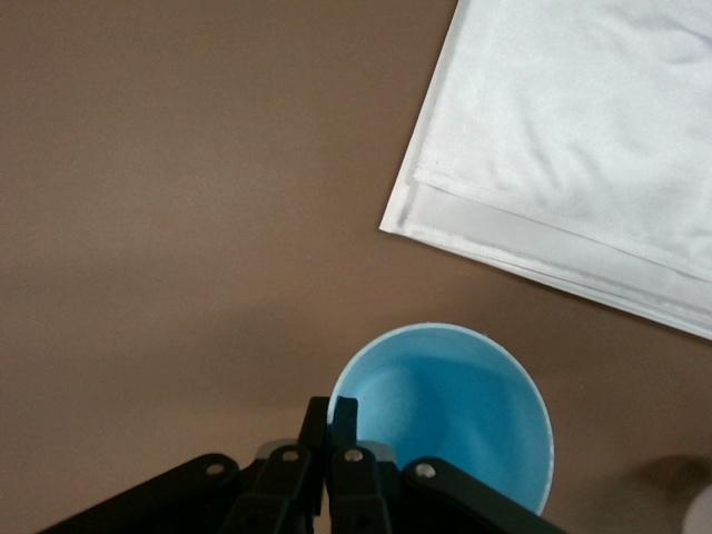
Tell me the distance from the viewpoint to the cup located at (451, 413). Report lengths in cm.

21.0 cm

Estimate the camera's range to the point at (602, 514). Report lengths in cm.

34.4 cm

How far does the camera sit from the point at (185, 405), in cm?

34.0 cm

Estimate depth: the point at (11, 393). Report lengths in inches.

13.5 in

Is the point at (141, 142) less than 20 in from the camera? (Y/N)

Y

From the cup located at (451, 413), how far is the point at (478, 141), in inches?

7.4 in

